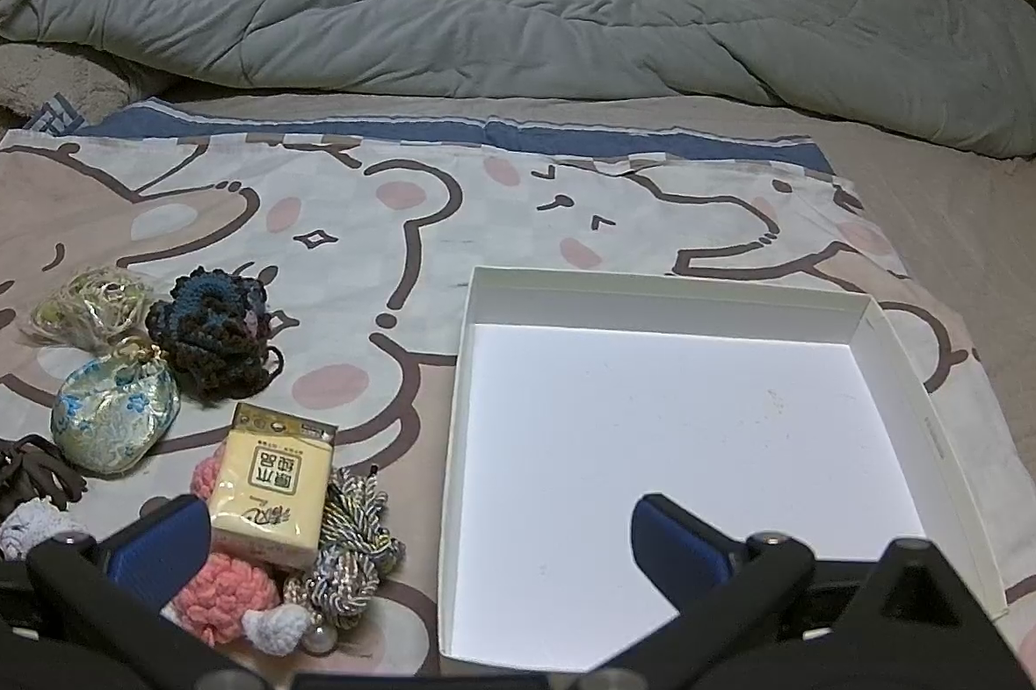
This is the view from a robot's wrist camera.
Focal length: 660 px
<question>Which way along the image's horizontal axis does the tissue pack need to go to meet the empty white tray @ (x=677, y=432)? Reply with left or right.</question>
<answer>right</answer>
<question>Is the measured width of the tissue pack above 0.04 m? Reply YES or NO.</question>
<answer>YES</answer>
